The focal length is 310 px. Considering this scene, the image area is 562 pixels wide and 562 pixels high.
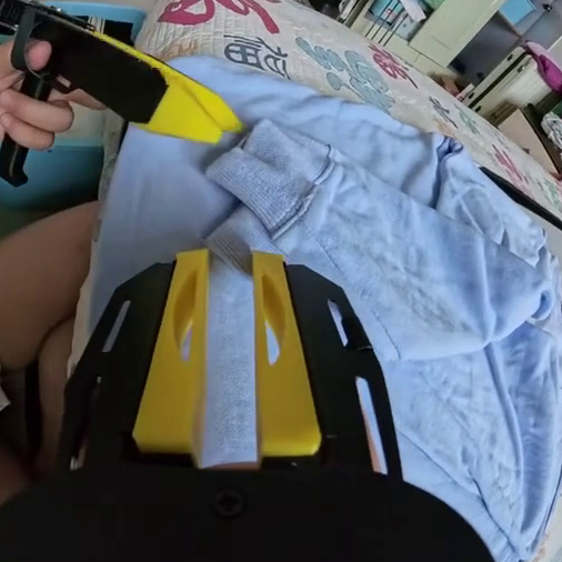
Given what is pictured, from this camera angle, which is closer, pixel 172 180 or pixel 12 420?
pixel 172 180

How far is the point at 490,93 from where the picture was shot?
6.553 ft

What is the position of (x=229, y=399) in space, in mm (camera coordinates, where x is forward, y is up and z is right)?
(181, -71, -30)

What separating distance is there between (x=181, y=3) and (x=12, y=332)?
1.949 ft

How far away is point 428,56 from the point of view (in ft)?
7.607

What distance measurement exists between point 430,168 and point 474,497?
1.234ft

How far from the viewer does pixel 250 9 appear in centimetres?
40.6

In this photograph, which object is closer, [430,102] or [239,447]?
[239,447]

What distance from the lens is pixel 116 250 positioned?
184 millimetres

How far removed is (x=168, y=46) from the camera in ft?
1.064

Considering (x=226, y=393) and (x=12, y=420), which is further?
(x=12, y=420)

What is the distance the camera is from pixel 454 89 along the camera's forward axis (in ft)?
7.779

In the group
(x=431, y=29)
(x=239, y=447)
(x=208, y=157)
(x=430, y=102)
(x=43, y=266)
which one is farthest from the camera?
(x=431, y=29)

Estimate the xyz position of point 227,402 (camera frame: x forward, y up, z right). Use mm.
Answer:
(180, -73, -31)

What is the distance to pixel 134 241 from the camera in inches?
7.51

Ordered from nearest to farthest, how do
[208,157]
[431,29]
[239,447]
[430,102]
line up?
1. [239,447]
2. [208,157]
3. [430,102]
4. [431,29]

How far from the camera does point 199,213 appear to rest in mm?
216

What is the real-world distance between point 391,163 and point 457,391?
0.253 meters

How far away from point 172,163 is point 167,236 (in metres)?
0.060

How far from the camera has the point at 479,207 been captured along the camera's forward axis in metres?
0.412

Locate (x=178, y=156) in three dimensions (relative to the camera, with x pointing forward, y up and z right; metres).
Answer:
(0.220, 0.096, -0.077)

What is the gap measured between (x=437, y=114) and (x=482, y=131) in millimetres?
305

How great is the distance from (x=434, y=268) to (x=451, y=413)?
0.452ft
